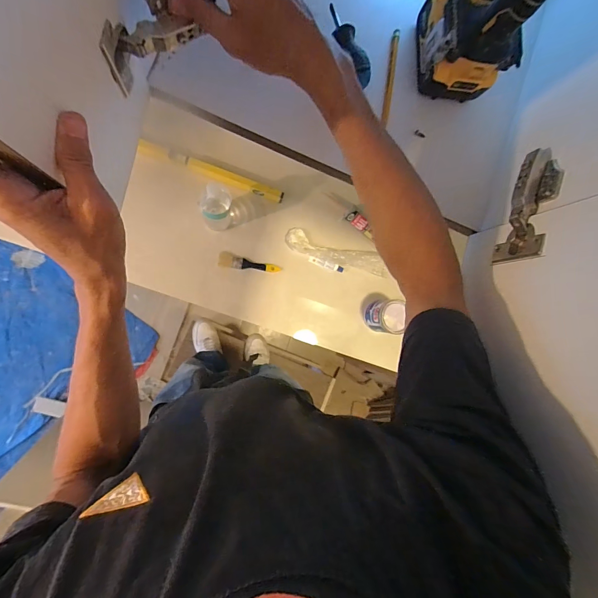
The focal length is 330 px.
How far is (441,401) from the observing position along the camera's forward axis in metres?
0.26

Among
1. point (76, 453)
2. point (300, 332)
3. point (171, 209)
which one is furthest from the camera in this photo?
point (300, 332)

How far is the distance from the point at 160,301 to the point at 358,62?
157.5 cm

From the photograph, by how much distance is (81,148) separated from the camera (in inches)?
9.10

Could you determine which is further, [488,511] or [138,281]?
[138,281]

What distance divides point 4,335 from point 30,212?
6.442 feet

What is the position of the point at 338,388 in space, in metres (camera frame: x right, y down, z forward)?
(0.244, 0.557, 2.038)

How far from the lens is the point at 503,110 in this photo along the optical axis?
0.46 m

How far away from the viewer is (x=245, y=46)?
0.27m

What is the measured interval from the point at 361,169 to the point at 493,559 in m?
0.30

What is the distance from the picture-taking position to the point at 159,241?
950 millimetres

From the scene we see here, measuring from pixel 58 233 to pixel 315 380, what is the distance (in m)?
1.40

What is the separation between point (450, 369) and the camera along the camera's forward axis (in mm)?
274

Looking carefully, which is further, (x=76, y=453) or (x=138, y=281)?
(x=138, y=281)

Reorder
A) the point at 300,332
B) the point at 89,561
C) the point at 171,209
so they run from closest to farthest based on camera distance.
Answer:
the point at 89,561 → the point at 171,209 → the point at 300,332

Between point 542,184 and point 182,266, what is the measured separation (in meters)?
0.87

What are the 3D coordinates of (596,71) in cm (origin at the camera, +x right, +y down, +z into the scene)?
(31.4, -24.0, 34.6)

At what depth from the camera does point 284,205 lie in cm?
99.5

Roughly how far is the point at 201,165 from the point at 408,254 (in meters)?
0.76

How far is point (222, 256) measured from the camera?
37.79 inches

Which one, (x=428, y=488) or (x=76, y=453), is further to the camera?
(x=76, y=453)

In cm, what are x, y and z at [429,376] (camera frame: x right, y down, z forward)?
(11.0, 6.5, 27.4)

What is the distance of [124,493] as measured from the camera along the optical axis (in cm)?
22.7
